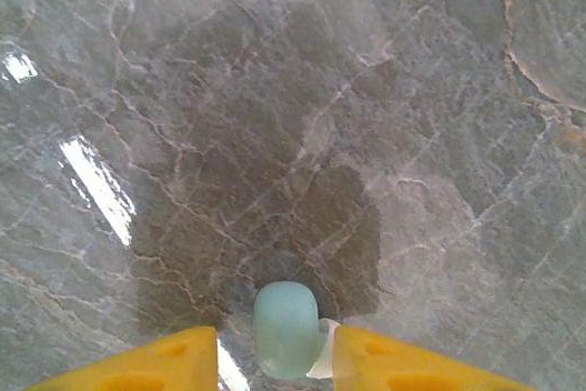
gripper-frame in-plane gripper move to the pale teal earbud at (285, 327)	Right: 0.2 cm, up: 0.6 cm.
